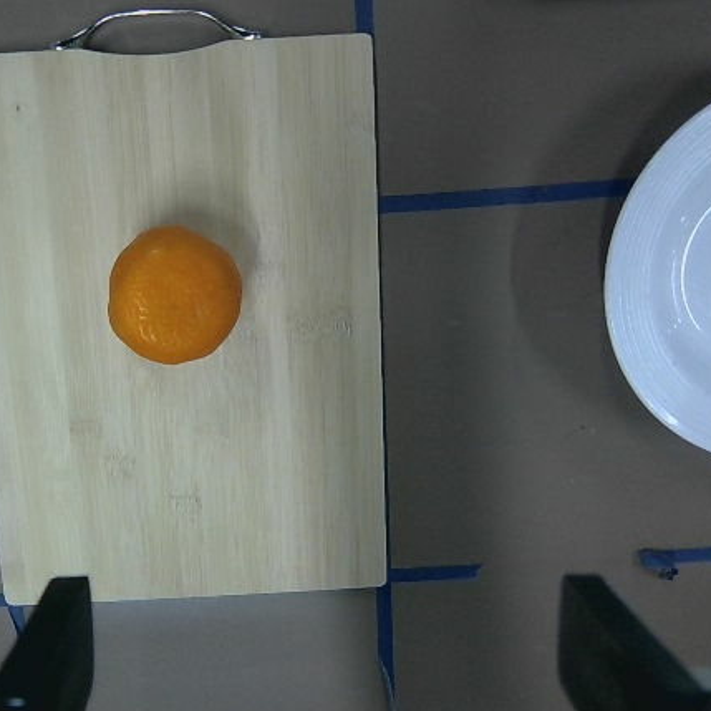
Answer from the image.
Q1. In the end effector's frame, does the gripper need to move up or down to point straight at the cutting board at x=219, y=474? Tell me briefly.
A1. It's down in the gripper's frame.

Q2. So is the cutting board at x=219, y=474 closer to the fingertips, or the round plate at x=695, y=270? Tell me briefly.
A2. The nearer one: the cutting board.

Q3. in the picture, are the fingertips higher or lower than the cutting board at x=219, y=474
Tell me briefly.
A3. In the picture, the fingertips appear lower than the cutting board at x=219, y=474.

